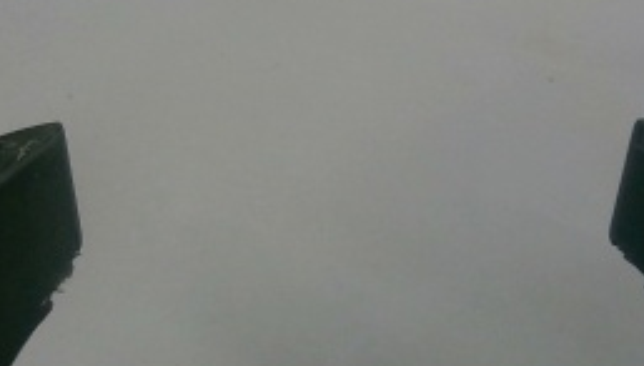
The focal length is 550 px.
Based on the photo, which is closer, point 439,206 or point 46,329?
point 46,329

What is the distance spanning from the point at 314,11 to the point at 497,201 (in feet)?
0.49

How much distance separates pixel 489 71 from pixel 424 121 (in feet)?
0.16

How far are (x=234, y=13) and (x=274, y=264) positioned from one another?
0.542 feet

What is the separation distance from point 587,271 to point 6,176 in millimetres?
152

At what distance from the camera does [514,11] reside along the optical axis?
0.27 meters

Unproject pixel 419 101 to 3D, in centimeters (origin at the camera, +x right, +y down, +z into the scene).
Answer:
(4.0, -3.4, 22.2)

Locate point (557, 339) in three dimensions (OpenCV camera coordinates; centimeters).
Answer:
(6.1, 4.0, 14.7)

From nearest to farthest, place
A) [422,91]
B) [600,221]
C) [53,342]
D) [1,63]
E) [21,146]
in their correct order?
[21,146]
[53,342]
[600,221]
[422,91]
[1,63]

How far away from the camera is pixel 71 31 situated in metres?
0.27

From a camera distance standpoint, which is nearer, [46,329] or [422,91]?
[46,329]

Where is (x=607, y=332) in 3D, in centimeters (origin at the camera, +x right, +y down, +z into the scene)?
(7.5, 3.9, 14.8)

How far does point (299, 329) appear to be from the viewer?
0.15m

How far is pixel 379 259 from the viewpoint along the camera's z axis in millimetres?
166

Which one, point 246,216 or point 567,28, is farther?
point 567,28

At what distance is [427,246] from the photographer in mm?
169

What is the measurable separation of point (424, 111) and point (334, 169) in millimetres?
49

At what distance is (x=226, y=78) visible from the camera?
23.7 centimetres

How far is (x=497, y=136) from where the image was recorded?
20.5 cm

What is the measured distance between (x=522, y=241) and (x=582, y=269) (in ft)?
0.06

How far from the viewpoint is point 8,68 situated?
0.25m

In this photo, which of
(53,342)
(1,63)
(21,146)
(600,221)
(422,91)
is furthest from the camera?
(1,63)

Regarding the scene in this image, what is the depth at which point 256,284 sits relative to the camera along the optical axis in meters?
0.16
